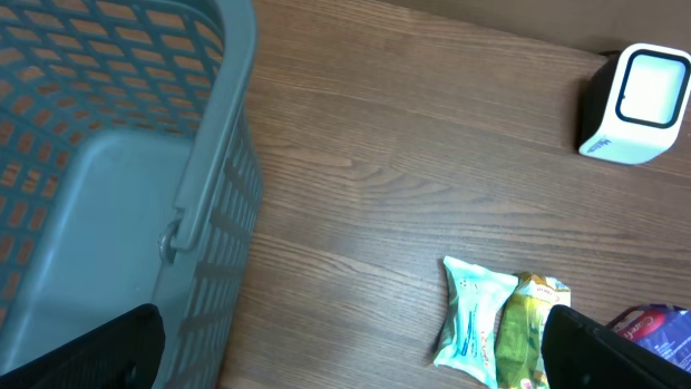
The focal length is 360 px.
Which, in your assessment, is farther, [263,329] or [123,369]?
[263,329]

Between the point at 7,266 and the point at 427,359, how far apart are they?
1.542 ft

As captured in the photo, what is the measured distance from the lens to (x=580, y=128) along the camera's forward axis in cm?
49.2

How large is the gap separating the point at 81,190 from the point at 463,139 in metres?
0.49

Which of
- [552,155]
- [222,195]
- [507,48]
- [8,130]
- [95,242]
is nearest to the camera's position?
[222,195]

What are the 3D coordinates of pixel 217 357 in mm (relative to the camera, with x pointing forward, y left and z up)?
(363, 129, -165)

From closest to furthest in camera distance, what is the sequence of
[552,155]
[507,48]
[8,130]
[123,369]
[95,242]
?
1. [123,369]
2. [8,130]
3. [95,242]
4. [552,155]
5. [507,48]

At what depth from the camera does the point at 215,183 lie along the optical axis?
180 mm

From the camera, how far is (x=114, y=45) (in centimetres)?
29.2

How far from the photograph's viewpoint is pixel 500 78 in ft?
1.68

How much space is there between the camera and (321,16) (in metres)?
0.54

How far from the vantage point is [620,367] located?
0.06 meters

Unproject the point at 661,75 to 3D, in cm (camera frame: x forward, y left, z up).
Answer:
(42.1, -37.3, 14.1)

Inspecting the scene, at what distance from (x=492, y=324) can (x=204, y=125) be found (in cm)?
36.7

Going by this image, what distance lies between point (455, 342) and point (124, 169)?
0.45 meters

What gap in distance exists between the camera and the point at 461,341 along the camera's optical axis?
0.40 m

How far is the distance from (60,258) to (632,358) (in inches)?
21.25

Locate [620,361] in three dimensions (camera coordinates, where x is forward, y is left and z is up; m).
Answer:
(0.064, -0.050, -0.030)

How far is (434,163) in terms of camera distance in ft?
1.57

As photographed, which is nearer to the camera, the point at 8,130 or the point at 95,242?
the point at 8,130

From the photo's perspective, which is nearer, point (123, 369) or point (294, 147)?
point (123, 369)

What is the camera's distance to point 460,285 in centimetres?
41.6

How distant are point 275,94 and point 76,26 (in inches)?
9.57
